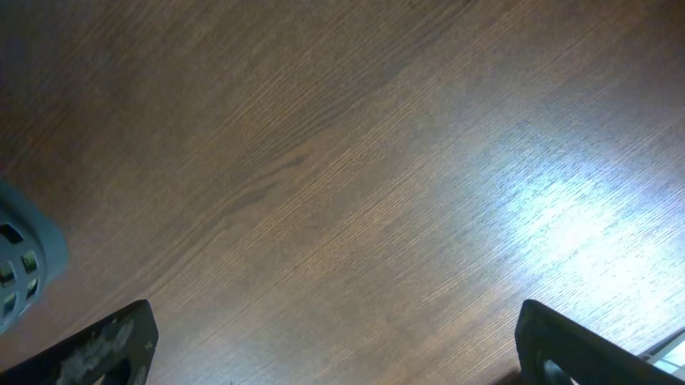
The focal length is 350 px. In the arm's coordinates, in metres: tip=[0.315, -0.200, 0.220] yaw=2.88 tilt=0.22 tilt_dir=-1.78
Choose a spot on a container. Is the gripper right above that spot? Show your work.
Container: at (21, 257)
Going straight down, the gripper lands at: (343, 177)
Gap right in the picture ≈ -0.270 m
Gap up in the picture ≈ -0.063 m
Picture right, in the arm's axes = (cos(yaw), sin(yaw)) = (cos(2.88), sin(2.88)) = (-0.966, 0.259)
Picture up, in the arm's axes = (-sin(yaw), cos(yaw)) = (-0.259, -0.966)
Move = gap right * picture right + gap up * picture up = -0.270 * (-0.966, 0.259) + (-0.063) * (-0.259, -0.966) = (0.277, -0.009) m
New position = tip + move = (0.315, -0.200) + (0.277, -0.009) = (0.592, -0.209) m
Distance to move = sqrt(0.277^2 + (-0.009)^2) = 0.277 m
Lined up (within 0.02 m)? 0.277 >= 0.02, so no
